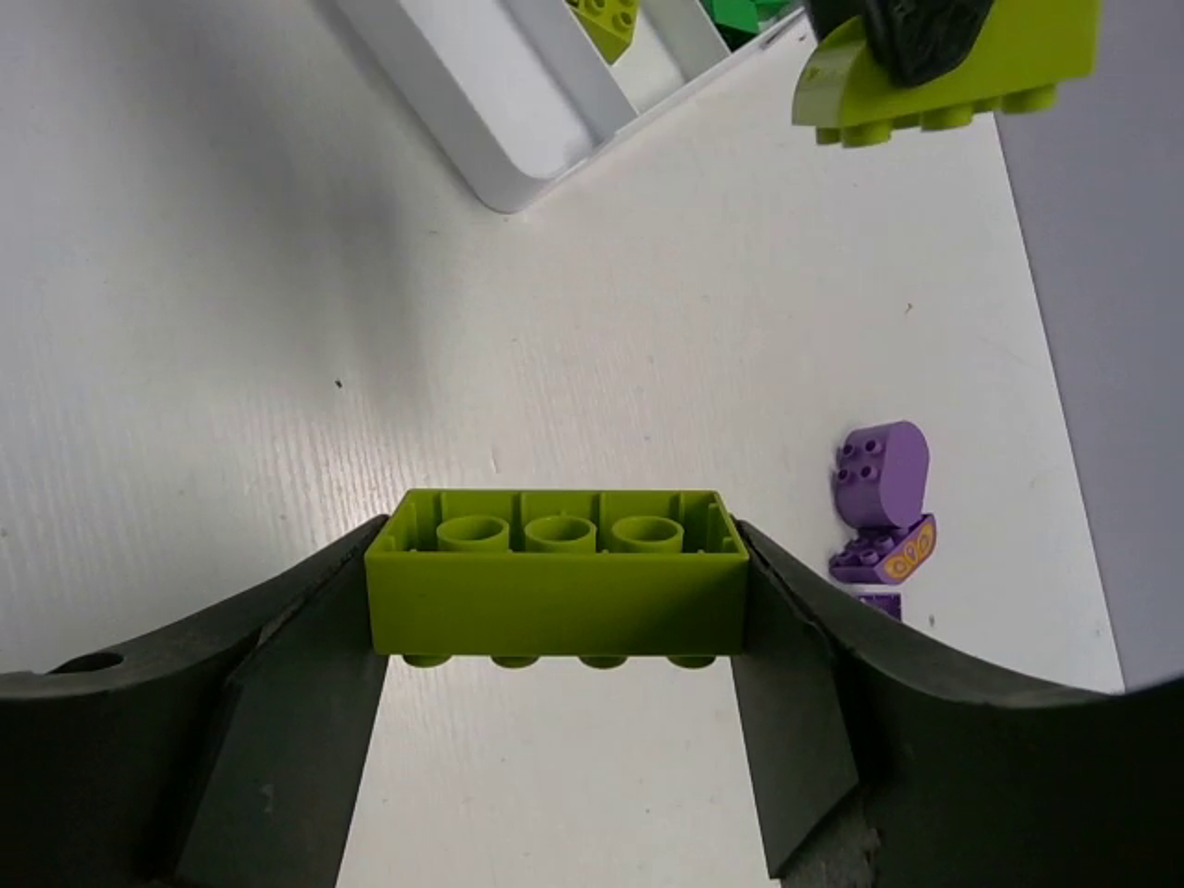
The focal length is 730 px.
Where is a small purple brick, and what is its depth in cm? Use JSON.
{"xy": [881, 472], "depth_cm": 40.3}
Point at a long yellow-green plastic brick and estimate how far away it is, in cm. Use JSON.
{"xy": [1038, 45], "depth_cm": 13.1}
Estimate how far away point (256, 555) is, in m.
0.27
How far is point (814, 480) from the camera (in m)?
0.42
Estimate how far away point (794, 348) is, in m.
0.43
